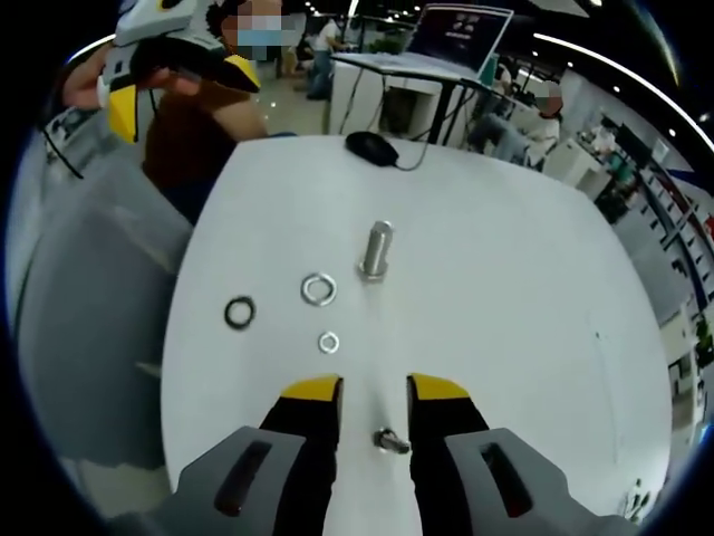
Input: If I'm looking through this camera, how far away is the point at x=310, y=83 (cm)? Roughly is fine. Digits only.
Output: 267
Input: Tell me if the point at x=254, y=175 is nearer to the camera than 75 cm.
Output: Yep.
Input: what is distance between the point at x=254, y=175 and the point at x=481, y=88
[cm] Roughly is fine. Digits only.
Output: 52
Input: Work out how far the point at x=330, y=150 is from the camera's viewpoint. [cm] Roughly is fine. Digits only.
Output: 39
